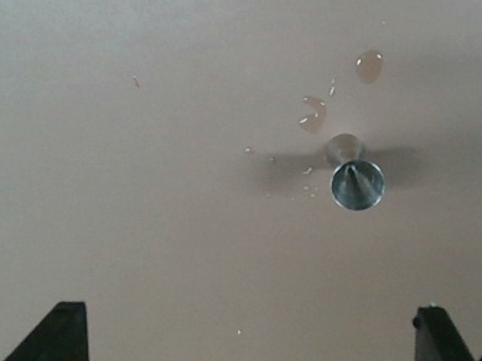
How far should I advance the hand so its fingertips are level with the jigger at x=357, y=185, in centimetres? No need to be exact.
34 cm
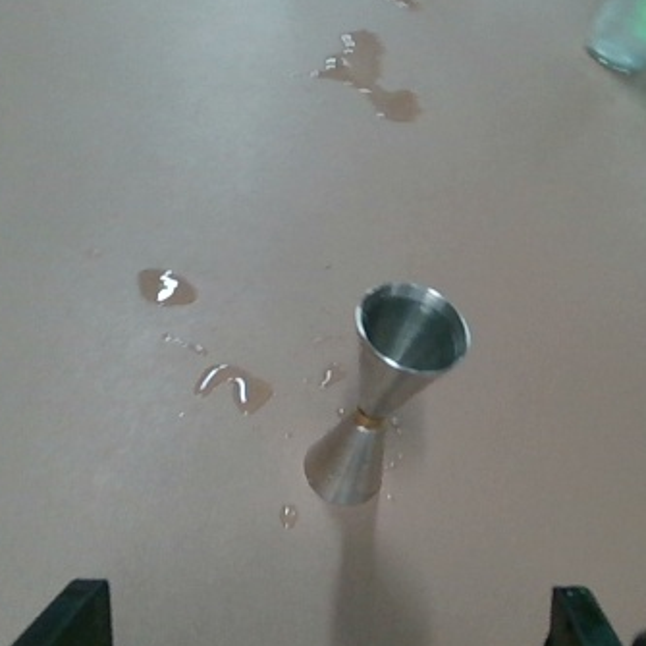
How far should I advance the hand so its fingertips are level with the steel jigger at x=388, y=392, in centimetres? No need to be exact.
16 cm
